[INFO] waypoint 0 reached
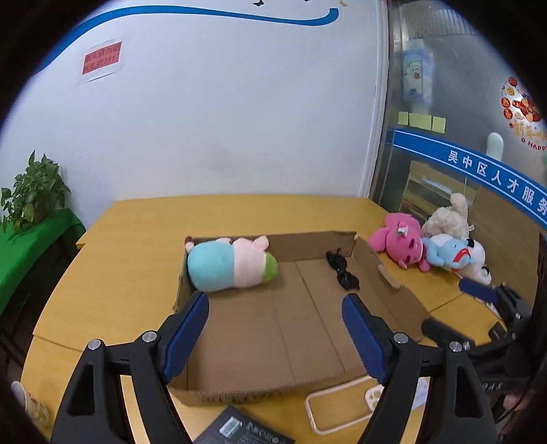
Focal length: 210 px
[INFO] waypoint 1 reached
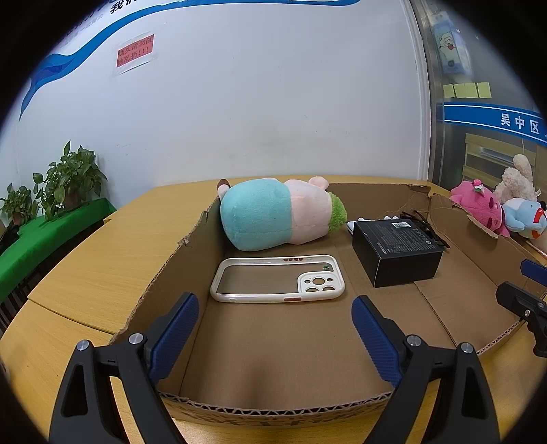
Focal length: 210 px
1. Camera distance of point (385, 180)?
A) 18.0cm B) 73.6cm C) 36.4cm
B
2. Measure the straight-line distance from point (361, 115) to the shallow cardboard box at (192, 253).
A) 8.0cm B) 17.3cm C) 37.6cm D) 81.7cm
D
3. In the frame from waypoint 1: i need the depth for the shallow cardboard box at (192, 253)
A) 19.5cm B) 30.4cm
A
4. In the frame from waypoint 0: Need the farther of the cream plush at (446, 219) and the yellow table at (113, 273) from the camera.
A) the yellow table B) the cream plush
B
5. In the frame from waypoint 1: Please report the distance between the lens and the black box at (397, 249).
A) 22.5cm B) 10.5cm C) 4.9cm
A
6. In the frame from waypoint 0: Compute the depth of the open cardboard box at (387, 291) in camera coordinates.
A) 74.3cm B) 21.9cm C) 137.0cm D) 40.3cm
D
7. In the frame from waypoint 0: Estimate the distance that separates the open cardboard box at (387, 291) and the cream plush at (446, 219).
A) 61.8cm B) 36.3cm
B
